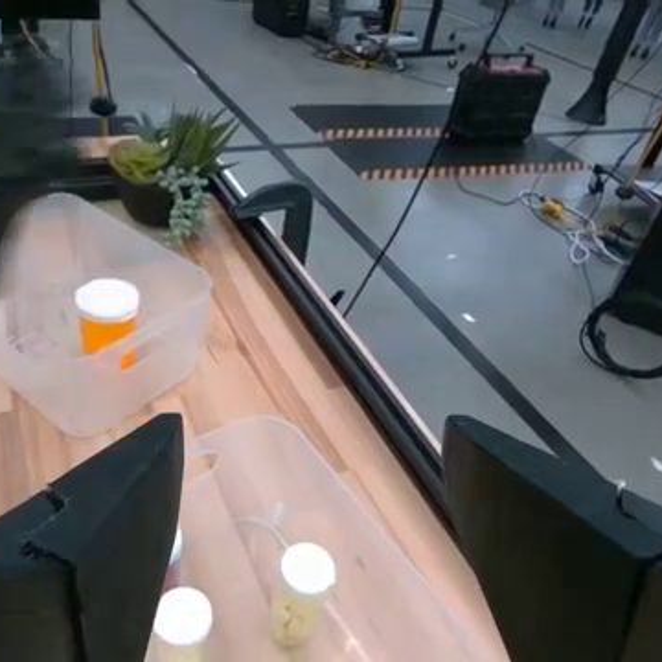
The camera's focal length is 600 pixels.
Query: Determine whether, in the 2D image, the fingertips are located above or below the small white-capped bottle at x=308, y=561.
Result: above
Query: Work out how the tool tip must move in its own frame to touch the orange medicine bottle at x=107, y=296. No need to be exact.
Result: 12 centimeters left, then 7 centimeters down, then 31 centimeters forward
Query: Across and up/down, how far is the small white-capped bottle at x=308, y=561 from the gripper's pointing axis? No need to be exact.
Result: 1 centimeter right and 15 centimeters down
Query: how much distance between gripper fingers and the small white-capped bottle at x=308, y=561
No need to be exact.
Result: ~21 centimeters
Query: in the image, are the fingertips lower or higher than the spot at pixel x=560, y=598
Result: higher
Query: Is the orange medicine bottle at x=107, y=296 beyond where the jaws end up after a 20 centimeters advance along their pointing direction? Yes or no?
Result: yes
